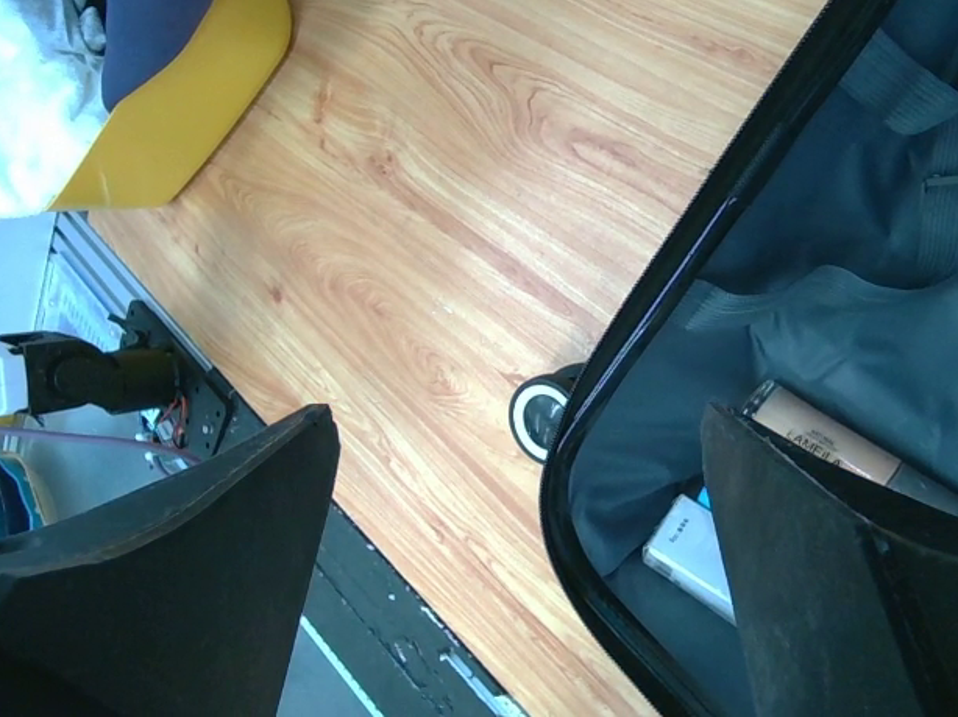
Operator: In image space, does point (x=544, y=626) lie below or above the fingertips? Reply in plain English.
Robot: Point (x=544, y=626) appears below the fingertips in the picture.
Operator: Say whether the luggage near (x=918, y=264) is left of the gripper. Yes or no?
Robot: No
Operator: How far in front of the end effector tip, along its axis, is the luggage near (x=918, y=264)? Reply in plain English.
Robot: About 139 millimeters along the axis.
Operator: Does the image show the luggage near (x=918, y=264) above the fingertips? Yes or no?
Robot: Yes.
